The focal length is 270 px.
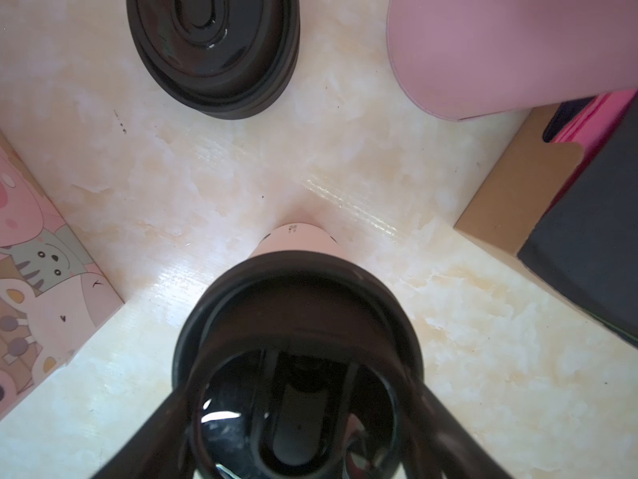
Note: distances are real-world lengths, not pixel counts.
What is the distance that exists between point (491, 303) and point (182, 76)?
0.852ft

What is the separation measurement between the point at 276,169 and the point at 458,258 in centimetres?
15.0

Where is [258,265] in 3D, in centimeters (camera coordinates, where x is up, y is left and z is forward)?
(-0.7, 2.0, 8.5)

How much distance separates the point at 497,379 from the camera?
248 mm

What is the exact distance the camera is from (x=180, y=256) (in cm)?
19.1

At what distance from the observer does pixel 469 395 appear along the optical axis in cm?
25.0

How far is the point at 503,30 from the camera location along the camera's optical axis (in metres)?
0.10

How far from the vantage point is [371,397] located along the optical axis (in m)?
0.08

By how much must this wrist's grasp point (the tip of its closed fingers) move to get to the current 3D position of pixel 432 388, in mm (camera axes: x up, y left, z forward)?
(-73, -105, 148)

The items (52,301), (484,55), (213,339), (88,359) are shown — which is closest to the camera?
(213,339)

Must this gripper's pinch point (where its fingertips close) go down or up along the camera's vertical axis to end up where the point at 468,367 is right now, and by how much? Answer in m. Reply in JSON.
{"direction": "down", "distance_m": 0.054}

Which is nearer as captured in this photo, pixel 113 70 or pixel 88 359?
pixel 113 70

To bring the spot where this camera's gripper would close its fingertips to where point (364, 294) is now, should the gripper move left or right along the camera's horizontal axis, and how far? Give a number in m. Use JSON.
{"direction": "right", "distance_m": 0.023}

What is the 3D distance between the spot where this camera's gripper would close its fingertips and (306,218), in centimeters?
11.4

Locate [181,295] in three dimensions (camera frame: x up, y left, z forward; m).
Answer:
(-0.040, 0.106, 0.199)

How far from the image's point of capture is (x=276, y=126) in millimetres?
174

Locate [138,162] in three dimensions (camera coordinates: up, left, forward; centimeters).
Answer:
(4.9, 12.3, 17.0)

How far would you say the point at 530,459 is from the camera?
277 mm

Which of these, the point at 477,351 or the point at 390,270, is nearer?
the point at 390,270

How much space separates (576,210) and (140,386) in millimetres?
325

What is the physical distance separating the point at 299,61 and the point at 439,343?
226 mm

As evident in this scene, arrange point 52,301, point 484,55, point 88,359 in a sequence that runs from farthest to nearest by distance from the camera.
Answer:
point 88,359 → point 52,301 → point 484,55

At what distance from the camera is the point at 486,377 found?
0.809ft

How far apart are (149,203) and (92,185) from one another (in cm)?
3.9

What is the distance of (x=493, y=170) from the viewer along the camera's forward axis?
19.5cm

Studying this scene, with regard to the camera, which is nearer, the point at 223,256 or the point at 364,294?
the point at 364,294

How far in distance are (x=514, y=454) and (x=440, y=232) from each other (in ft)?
0.73
